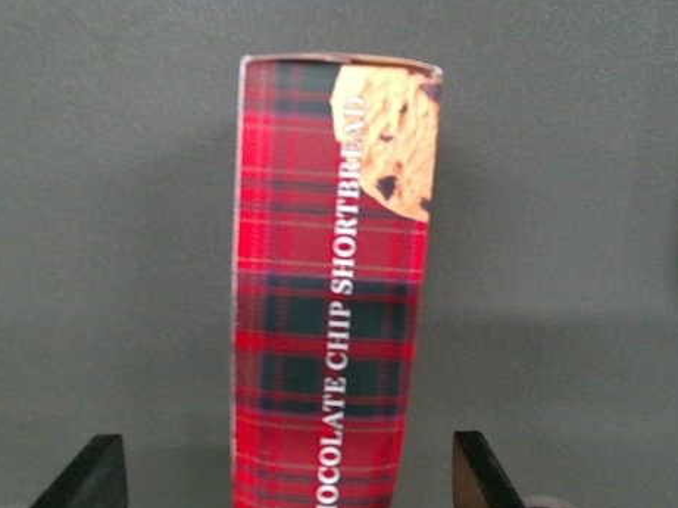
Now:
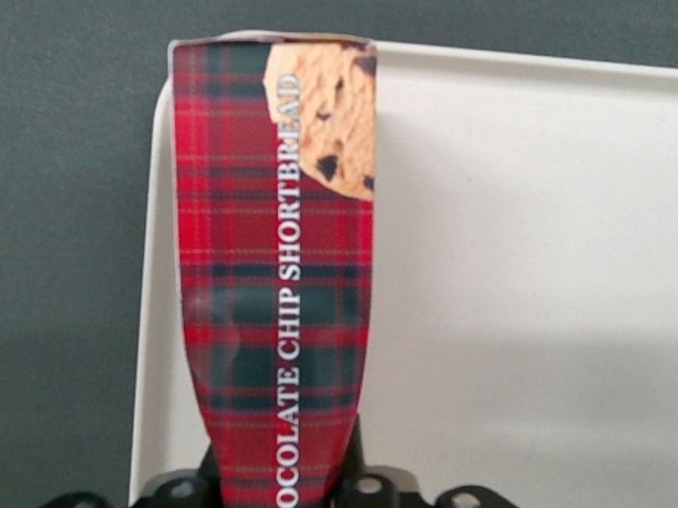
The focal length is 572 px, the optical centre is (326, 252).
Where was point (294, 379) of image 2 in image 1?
moved
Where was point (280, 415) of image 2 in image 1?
moved
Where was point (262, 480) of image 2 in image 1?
moved
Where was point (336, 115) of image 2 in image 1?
moved
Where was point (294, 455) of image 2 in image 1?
moved
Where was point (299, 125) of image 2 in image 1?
moved
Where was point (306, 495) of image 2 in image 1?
moved
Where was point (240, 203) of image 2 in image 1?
moved
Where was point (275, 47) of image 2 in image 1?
moved
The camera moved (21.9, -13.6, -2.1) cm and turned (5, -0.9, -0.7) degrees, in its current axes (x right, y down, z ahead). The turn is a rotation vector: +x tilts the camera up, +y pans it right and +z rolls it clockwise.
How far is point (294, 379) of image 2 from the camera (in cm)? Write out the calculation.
Match in image 1: it moved, so can't triangulate
Depth ≈ 11.2 cm
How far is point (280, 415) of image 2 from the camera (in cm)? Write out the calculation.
Match in image 1: it moved, so can't triangulate
Depth ≈ 11.3 cm
